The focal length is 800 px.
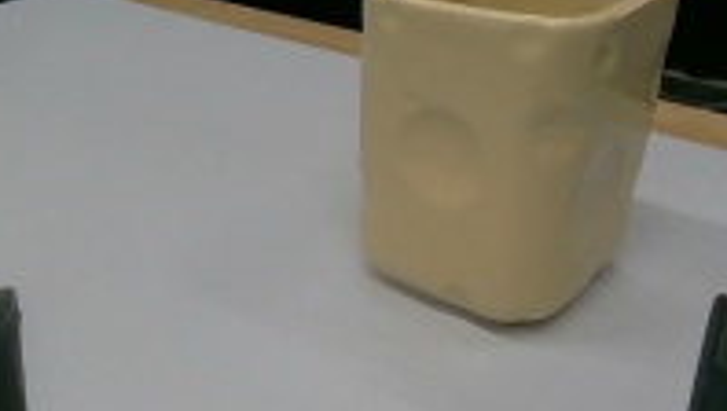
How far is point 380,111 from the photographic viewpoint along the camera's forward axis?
0.275m

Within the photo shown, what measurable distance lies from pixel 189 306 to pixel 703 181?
249 mm

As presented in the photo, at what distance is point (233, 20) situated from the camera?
2.248 feet

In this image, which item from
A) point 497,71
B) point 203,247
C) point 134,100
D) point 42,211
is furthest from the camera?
point 134,100

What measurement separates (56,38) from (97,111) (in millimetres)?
160

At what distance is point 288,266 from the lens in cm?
32.5

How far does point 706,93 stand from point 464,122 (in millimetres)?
2078

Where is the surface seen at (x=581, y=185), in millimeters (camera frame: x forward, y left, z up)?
(262, -68, 6)

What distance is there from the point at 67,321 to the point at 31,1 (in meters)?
0.479

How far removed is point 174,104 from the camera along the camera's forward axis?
1.566 ft

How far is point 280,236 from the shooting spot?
0.346 meters

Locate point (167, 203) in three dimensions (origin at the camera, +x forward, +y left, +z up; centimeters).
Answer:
(36.9, 9.3, 0.1)

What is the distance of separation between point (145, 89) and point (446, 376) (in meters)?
0.310

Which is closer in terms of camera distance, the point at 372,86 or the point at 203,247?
the point at 372,86

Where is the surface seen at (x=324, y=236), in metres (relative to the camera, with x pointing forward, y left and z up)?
(0.346, 0.017, -0.014)

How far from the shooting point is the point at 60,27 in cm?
61.5

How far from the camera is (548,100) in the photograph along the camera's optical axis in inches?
9.52

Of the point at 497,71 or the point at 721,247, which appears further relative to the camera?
the point at 721,247

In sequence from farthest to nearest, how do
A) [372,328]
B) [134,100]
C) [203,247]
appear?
[134,100], [203,247], [372,328]

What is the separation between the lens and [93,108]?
0.473 metres

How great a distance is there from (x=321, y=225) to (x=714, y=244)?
16.2 cm

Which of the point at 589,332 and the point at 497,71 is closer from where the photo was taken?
the point at 497,71

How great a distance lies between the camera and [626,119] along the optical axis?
0.893 feet
